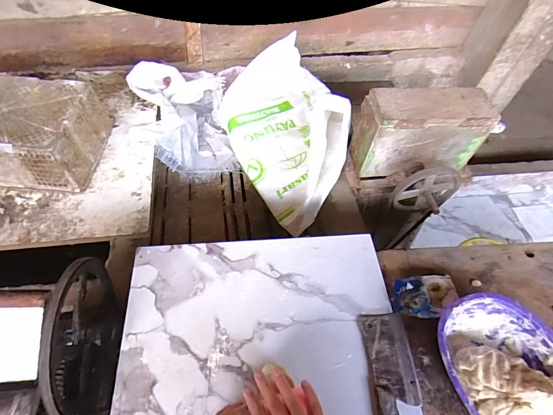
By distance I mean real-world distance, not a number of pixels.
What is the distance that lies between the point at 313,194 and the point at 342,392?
58.6 centimetres

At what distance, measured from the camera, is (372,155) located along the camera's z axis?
3.308ft

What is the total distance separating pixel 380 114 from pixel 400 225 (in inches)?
20.33

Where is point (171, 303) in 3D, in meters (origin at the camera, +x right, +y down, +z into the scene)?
(-0.196, 0.180, 0.643)

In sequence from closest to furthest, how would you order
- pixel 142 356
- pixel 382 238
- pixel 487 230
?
pixel 142 356
pixel 382 238
pixel 487 230

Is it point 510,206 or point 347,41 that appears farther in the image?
point 510,206

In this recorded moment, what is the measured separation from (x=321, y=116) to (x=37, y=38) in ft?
3.732

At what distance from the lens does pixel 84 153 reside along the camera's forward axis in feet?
3.453

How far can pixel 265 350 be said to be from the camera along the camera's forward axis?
60.6cm

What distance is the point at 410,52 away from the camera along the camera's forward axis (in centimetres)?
164.9

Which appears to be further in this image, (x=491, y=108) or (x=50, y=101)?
(x=50, y=101)

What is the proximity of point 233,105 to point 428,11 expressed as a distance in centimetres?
100.0

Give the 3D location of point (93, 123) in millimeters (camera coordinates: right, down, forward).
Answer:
(-594, -274, 1115)

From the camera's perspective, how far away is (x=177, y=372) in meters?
0.575

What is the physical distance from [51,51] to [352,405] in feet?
5.185

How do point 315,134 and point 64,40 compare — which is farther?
point 64,40

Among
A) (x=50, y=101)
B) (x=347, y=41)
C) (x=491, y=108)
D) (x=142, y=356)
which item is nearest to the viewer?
(x=142, y=356)

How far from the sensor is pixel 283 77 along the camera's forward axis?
1.336 metres

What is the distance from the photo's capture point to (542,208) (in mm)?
1921

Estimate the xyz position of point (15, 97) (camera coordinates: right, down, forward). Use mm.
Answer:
(-818, -344, 1078)

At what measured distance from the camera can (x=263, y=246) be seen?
2.374 ft

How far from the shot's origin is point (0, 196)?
1010mm

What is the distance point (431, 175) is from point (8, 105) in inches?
49.29
